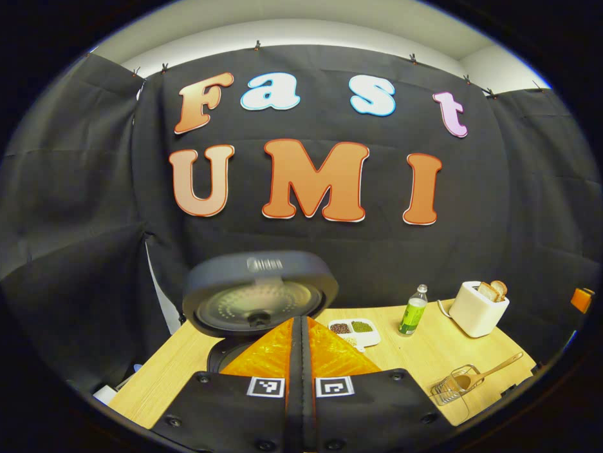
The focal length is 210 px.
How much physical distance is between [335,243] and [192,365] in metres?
0.632

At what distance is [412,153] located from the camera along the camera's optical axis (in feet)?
2.089

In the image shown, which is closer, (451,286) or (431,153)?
(431,153)

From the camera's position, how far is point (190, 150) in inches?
26.38

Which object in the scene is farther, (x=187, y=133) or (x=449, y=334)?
(x=187, y=133)

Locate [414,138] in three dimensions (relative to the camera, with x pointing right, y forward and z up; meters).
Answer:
(0.424, 0.624, 0.377)

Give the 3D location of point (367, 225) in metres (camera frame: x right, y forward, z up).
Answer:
(0.230, 0.695, 0.006)

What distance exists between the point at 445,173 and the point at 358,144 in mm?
375

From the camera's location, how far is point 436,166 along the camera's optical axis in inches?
25.08

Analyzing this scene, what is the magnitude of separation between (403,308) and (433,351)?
0.290 m

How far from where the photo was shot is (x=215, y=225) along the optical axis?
2.402 feet

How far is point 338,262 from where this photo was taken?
0.725 m

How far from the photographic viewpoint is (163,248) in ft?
2.637

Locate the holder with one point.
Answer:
[452,386]

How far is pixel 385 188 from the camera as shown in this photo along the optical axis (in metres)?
0.668

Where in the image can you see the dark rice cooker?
(223,357)

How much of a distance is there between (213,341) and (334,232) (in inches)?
22.44

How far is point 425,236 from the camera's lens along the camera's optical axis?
27.31 inches
